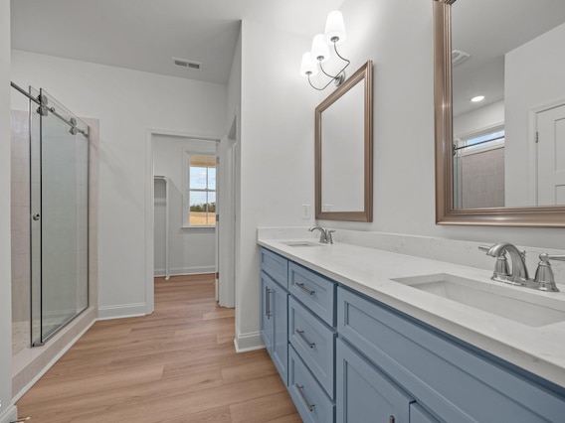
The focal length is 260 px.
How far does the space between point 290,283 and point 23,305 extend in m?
2.71

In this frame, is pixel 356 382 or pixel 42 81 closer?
pixel 356 382

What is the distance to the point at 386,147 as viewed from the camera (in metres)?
1.56

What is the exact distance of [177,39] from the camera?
2.41m

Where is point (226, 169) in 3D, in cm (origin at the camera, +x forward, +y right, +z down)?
(298, -64, -48)

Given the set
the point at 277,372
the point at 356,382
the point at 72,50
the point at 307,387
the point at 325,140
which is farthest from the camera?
the point at 72,50

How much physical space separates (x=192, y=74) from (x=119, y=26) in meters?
0.82

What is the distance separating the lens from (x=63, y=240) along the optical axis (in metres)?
2.27

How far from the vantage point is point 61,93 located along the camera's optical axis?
105 inches

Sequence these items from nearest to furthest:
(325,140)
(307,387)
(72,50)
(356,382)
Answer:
(356,382), (307,387), (325,140), (72,50)

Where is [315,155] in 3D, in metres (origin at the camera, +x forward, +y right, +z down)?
(2.30, 0.30, -0.50)

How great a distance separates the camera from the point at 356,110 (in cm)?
181

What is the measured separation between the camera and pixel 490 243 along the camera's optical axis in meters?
0.98

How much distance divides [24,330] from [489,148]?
3523mm

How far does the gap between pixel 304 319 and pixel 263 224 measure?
3.45 feet

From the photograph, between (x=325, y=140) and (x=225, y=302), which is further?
(x=225, y=302)

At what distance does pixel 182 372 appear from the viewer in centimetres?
177

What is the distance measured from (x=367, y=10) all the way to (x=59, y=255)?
302 cm

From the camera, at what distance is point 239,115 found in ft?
7.08

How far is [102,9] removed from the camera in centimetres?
206

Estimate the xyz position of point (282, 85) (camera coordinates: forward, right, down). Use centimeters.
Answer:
(222, 1, -107)

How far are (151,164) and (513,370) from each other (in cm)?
318
